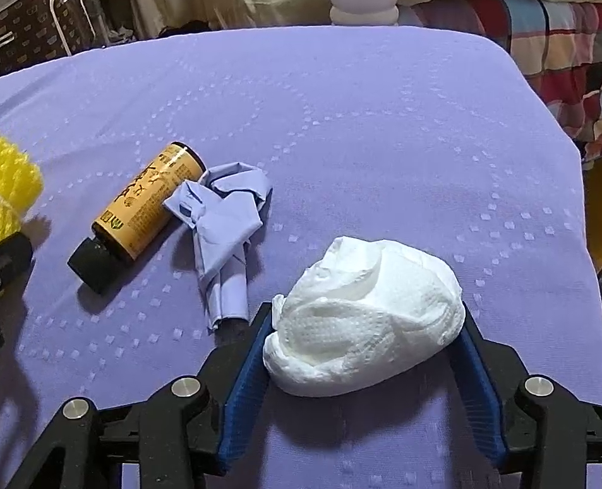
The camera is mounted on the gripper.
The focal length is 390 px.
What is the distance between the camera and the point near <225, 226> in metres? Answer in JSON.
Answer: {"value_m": 0.13}
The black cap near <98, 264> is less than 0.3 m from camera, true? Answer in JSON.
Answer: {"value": true}
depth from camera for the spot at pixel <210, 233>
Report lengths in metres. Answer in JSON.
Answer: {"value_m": 0.13}
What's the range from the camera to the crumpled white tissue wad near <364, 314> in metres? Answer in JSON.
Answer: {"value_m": 0.09}
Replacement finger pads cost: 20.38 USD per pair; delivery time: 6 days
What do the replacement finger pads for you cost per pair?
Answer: 20.38 USD
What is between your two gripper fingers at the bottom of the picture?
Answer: a crumpled white tissue
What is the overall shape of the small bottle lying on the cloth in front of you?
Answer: cylindrical
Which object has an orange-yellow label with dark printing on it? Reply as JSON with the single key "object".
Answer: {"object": "small bottle"}
